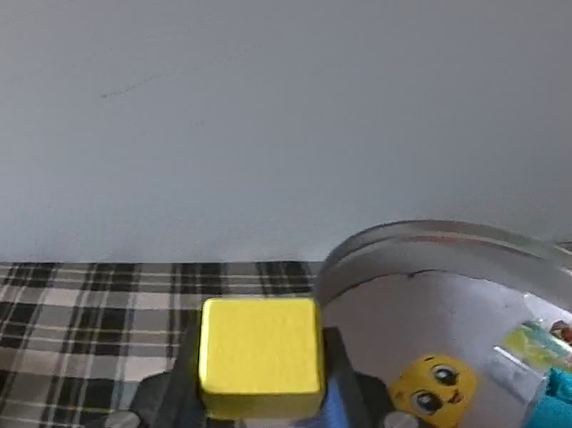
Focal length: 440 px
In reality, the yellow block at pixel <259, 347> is 0.028 metres wide.
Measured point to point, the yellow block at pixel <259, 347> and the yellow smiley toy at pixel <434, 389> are 0.146 metres apart.
